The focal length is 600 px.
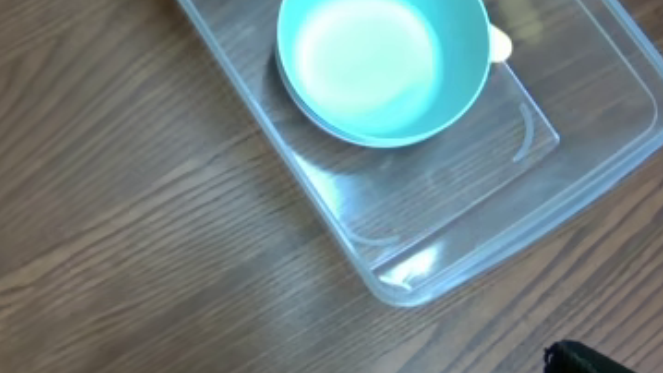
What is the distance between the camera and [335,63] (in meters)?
0.374

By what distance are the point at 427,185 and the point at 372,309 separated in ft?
0.278

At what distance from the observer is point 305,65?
1.211 feet

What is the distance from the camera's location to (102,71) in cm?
37.4

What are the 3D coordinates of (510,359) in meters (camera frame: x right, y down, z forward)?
(0.106, 0.103, 0.386)

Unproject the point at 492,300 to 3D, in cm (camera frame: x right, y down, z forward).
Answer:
(9.6, 6.9, 38.9)

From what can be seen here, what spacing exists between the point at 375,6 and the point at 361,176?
10.8 centimetres

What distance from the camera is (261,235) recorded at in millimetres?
375

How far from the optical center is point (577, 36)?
0.343 metres

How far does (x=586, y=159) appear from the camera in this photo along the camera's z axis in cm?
34.7

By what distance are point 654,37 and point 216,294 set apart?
33.6 centimetres

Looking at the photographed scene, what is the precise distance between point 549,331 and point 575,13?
0.621ft

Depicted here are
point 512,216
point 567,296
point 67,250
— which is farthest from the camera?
point 567,296

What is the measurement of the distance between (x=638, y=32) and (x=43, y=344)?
0.369 metres

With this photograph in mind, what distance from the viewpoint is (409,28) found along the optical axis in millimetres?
381

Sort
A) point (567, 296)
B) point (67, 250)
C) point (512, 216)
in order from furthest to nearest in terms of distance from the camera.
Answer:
point (567, 296) → point (67, 250) → point (512, 216)

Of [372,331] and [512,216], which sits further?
[372,331]

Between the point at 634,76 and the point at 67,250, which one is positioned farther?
the point at 67,250

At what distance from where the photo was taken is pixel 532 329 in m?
0.390

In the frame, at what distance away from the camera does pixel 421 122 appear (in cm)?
36.3

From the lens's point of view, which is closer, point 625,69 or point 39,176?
point 625,69

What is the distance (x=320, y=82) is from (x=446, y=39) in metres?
0.080

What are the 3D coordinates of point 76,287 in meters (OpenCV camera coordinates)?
(-0.157, 0.062, 0.355)
